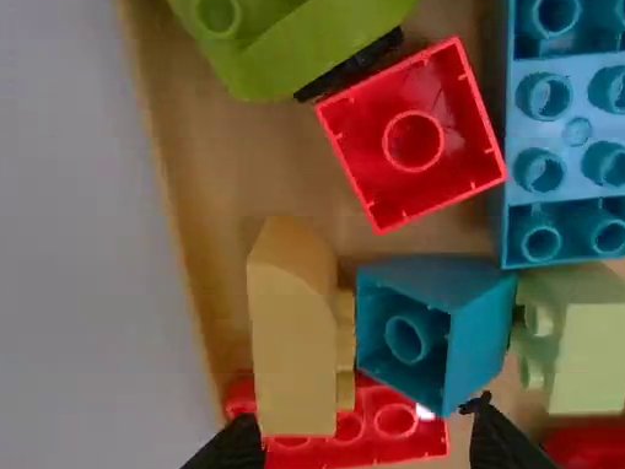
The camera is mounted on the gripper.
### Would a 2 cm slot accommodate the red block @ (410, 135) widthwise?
no

